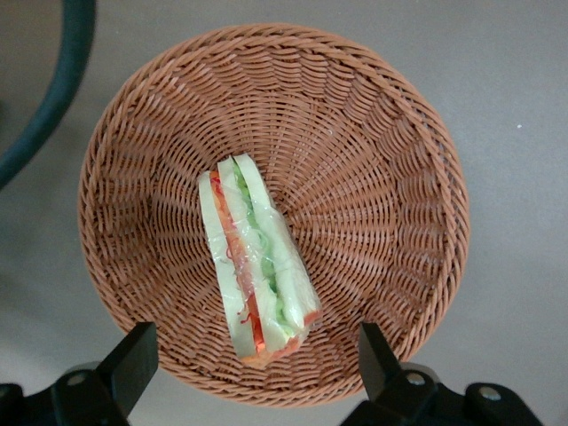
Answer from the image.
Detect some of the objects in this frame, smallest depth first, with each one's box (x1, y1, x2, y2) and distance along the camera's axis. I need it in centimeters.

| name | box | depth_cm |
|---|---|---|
| wrapped sandwich | [199, 154, 321, 367] | 19.7 |
| brown wicker basket | [79, 24, 469, 406] | 27.5 |

